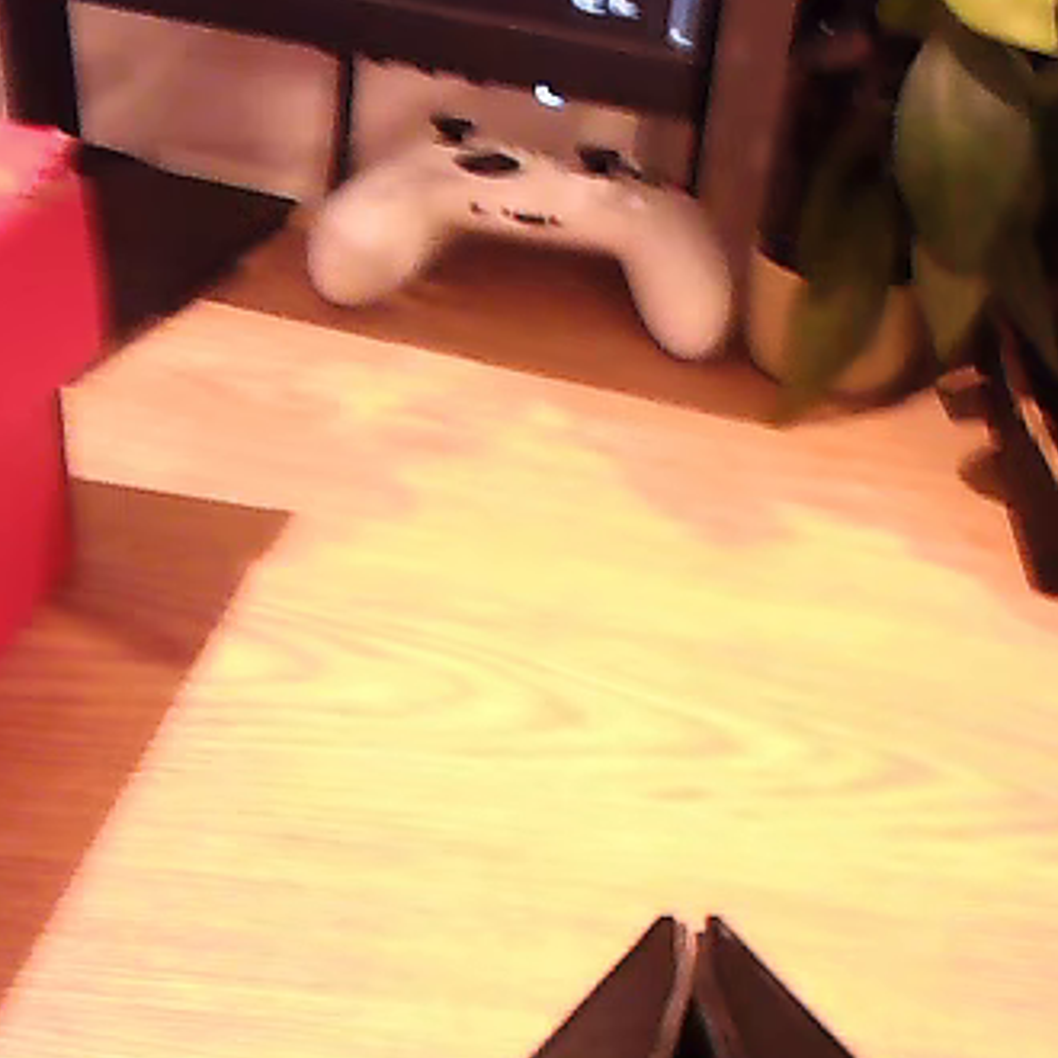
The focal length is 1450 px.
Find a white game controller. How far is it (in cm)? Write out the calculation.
Pixel: (460, 181)
Edges: (327, 200), (726, 261)
Span in the image = √((726 - 327)² + (261 - 200)²) = 404 px
Actual span ≈ 15.1 cm
Distance = focal length · actual span / span in the image = 1450 · 15.1 / 404 = 54.2 cm
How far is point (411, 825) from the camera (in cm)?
32.6
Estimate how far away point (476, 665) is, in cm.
37.8
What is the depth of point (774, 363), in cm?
53.6
